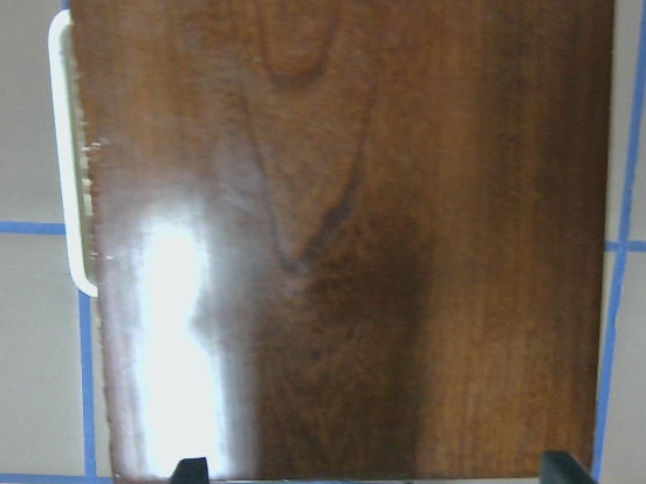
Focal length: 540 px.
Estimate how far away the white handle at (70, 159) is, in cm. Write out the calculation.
Actual size ≈ 15.7 cm
Edge pixels: (57, 15), (83, 291)
Apparent size = √((83 − 57)² + (291 − 15)²) = 277 px
Depth = focal length × actual size ÷ apparent size = 540 × 15.7 ÷ 277 = 30.6 cm
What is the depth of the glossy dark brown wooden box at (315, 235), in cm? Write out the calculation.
Actual size ≈ 25.5 cm
Edge pixels: (96, 235), (602, 235)
Apparent size = 602 − 96 = 506 px
Depth = focal length × actual size ÷ apparent size = 540 × 25.5 ÷ 506 = 27.2 cm
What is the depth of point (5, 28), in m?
0.45
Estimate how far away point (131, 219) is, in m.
0.27
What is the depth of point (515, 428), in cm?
29.4
